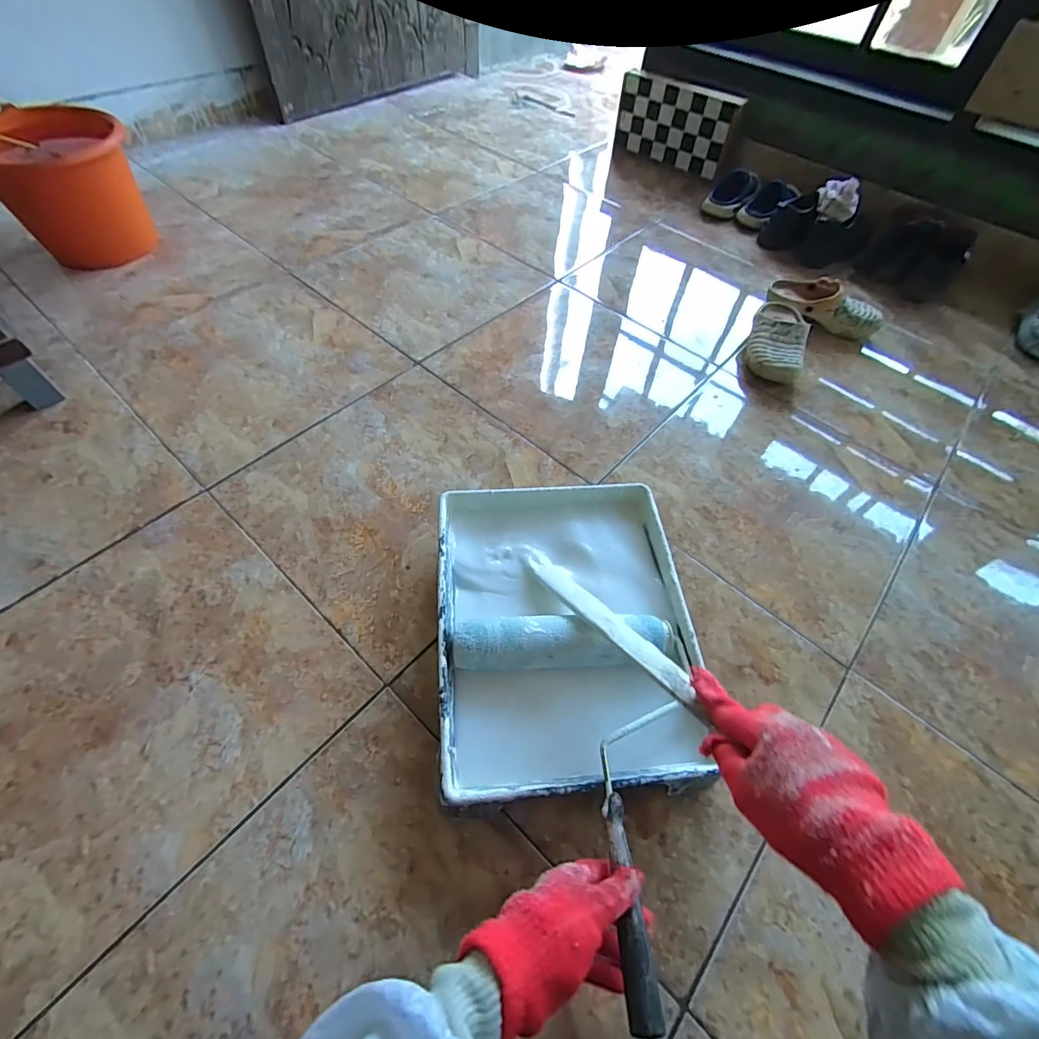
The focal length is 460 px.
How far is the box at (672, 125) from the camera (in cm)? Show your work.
Edge pixels: (618, 108), (730, 140)
Actual span across the line of sight ≈ 32.9 cm
Apparent span = √((730 - 618)² + (140 - 108)²) = 116 px
Depth = focal length · actual span / apparent span = 460 · 32.9 / 116 = 130.5 cm
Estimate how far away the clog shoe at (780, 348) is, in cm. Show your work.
Edge pixels: (788, 306), (764, 381)
Actual span across the line of sight ≈ 15.0 cm
Apparent span = √((788 - 764)² + (381 - 306)²) = 79 px
Depth = focal length · actual span / apparent span = 460 · 15.0 / 79 = 87.3 cm
